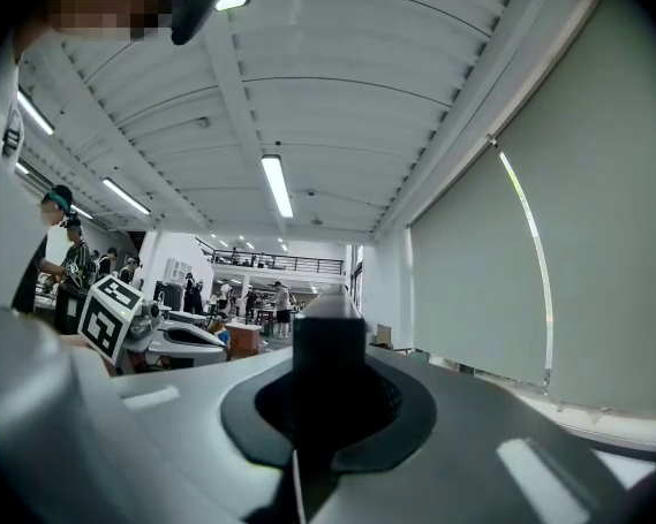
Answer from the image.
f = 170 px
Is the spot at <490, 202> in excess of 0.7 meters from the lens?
yes
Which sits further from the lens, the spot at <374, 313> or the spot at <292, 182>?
the spot at <374, 313>
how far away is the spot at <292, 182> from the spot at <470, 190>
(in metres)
2.24 meters
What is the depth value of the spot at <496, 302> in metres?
0.98 meters
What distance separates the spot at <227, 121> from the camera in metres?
1.39 meters
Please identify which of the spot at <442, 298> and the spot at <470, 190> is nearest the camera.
the spot at <470, 190>
